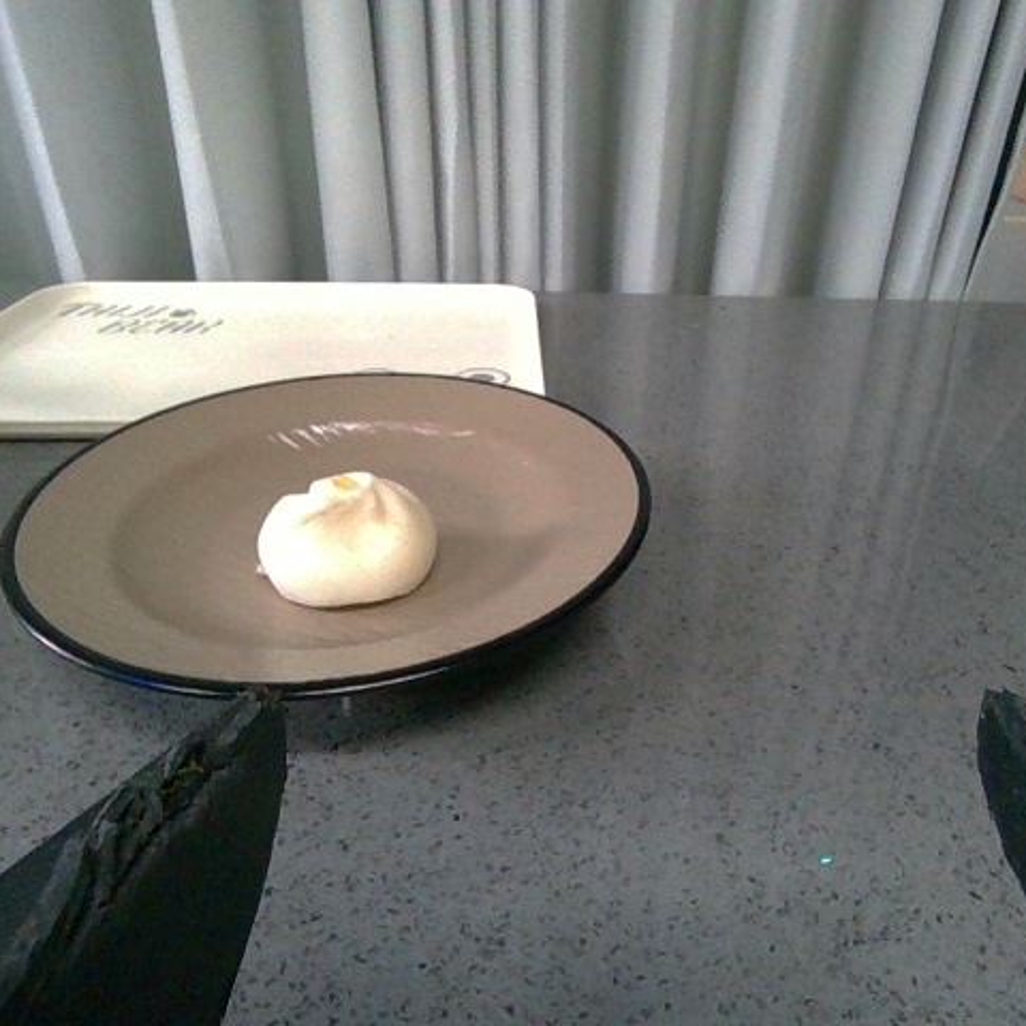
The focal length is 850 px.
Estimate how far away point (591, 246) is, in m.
0.732
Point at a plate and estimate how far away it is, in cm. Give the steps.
Pixel: (142, 580)
Opposite edges: (0, 582), (648, 492)
Apparent size = sqrt((648 - 0)^2 + (582 - 492)^2) = 654 px
Physical size ≈ 20.9 cm
Distance from the camera = focal length * physical size / apparent size = 850 * 20.9 / 654 = 27.2 cm
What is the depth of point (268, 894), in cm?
21.9
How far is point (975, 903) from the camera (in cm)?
22.0
